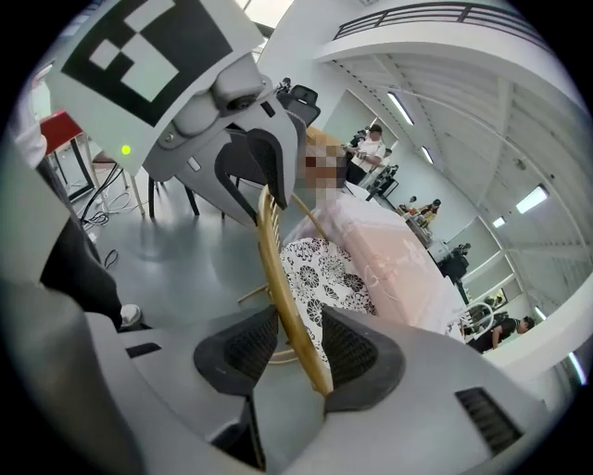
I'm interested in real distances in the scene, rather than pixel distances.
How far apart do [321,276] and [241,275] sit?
0.553 meters

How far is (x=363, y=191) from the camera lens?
1516 mm

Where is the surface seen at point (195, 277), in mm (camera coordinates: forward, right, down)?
(660, -577, 223)

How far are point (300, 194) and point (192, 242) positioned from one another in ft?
4.429

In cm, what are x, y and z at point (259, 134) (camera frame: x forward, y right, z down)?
(9.5, -3.1, -8.3)

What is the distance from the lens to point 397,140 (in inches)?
150.59

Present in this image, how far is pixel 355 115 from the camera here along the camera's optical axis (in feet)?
10.326

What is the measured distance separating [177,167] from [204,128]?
3.4 cm

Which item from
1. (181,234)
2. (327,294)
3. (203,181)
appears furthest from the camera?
(181,234)

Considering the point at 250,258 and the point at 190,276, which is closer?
the point at 190,276

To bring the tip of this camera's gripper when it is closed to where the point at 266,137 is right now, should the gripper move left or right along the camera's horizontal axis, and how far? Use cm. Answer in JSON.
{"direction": "left", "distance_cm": 2.0}

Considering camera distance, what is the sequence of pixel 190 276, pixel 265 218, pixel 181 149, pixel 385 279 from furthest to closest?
pixel 190 276 → pixel 385 279 → pixel 265 218 → pixel 181 149

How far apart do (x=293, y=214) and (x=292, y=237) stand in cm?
77.7

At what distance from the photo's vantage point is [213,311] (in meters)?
0.609

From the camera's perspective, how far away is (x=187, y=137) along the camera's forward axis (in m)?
0.066

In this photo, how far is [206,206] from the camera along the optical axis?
0.967 m

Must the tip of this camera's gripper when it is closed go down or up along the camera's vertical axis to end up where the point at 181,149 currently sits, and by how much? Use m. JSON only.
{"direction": "up", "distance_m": 0.113}

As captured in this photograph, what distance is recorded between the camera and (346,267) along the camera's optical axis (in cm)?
51.2

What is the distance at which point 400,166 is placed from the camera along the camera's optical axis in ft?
14.852

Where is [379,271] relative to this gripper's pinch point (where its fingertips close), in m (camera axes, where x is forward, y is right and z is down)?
(0.227, 0.220, 0.035)

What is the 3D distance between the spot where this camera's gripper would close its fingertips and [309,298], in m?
0.307

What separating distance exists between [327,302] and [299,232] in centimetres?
33.5

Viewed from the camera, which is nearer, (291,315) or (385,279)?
(291,315)

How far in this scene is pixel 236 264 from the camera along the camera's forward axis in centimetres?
82.7

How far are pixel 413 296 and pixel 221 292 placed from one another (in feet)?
2.791

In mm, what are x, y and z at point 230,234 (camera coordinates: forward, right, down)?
(936, -486, -25)

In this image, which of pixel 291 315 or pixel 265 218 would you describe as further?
pixel 265 218
